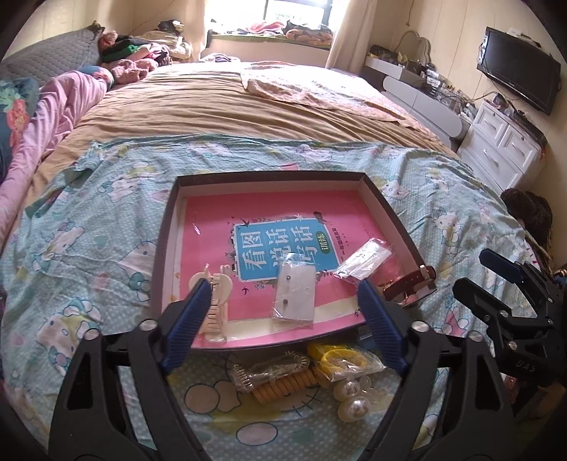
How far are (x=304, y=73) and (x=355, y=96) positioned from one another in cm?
42.8

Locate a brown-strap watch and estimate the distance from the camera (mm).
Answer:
(407, 283), 193 mm

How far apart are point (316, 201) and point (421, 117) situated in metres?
1.787

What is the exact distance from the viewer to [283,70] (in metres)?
1.109

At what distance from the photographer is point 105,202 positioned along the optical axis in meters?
0.275

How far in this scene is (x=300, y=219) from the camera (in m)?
0.300

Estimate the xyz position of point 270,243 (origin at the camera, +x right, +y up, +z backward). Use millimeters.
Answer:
(-16, -21, -265)

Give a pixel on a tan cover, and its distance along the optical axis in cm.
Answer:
(230, 102), 59.3 cm

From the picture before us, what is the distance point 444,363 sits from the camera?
5.7 cm

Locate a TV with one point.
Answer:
(513, 81)

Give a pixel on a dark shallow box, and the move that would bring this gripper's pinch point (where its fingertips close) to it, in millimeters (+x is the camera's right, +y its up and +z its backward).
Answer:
[166, 227], offset (-135, 34, -97)

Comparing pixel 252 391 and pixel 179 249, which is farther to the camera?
pixel 179 249

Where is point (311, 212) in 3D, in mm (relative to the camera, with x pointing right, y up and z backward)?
(41, 20, -315)

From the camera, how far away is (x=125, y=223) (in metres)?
0.253

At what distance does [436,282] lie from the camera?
262 mm

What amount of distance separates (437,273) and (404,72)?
217.5 cm

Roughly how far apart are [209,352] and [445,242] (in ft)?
1.264

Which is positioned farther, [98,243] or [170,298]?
[98,243]

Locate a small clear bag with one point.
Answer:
[365, 260]

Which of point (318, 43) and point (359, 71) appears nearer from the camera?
point (318, 43)

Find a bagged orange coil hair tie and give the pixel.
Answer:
[281, 382]

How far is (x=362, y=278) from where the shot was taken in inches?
9.00

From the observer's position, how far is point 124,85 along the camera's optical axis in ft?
2.635
